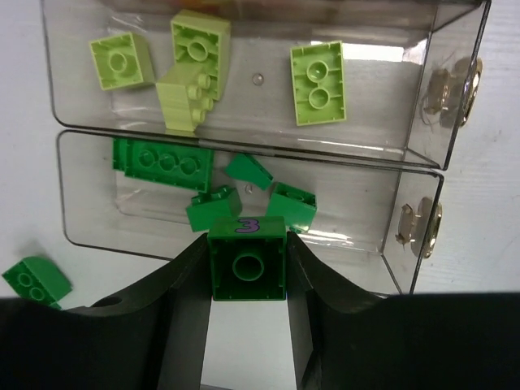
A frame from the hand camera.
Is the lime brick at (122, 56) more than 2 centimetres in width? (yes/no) Yes.
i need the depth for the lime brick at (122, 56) 21.4 centimetres.
